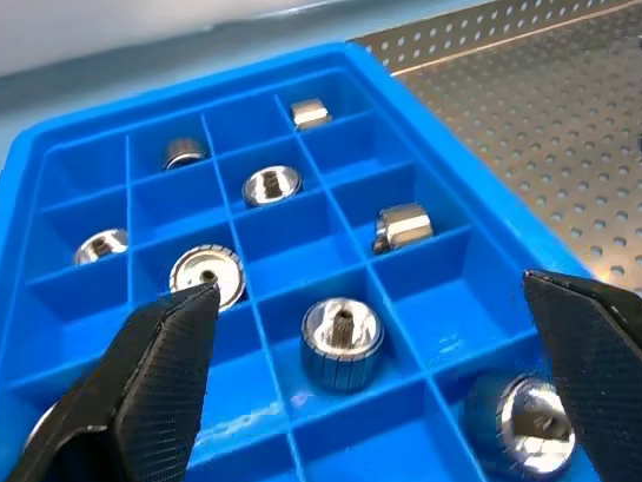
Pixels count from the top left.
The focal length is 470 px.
Say how much deeper the surface at (469,58) sits than the surface at (128,429).
1. 11 cm
2. 35 cm
3. 20 cm
4. 6 cm
Answer: 2
Find the depth of the surface at (176,312).
1. 2 cm
2. 4 cm
3. 8 cm
Answer: 3
Between the surface at (530,289) and the surface at (133,278), how much farther out is the latter?
1. 44 cm
2. 84 cm
3. 12 cm
4. 23 cm
Answer: 3
How far away from the viewer does the surface at (379,92) sit?
1. 27 cm
2. 55 cm
3. 14 cm
Answer: 1
